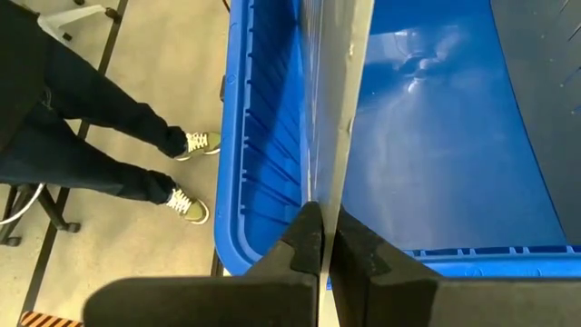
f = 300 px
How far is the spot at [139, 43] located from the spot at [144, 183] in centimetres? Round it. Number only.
101
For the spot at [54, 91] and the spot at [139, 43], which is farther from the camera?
spot at [139, 43]
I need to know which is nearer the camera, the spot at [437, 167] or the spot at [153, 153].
spot at [437, 167]
